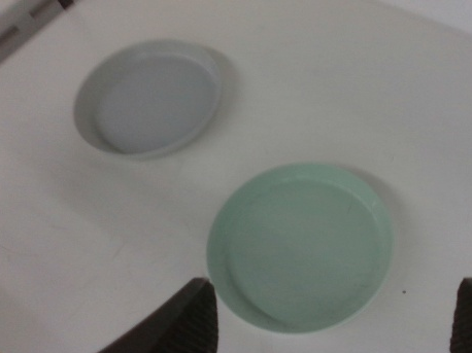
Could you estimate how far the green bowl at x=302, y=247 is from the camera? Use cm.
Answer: The depth is 46.8cm.
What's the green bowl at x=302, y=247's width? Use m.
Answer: 0.183m or so.
